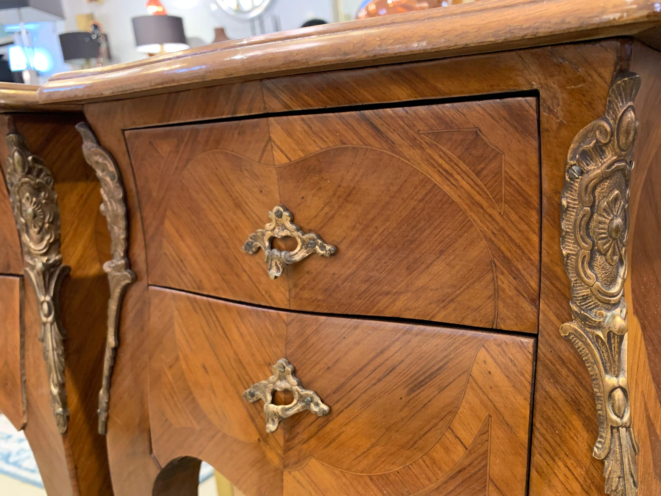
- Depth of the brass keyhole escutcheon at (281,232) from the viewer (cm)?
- Close to 52.4 centimeters.
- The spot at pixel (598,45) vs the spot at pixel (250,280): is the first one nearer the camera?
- Yes.
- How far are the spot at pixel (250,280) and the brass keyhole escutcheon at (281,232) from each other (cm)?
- Looks like 5.9 centimeters.
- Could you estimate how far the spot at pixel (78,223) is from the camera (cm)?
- It's roughly 69.9 centimeters from the lens.
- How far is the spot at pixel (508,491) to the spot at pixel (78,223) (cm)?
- I'd say 47.3 centimeters.
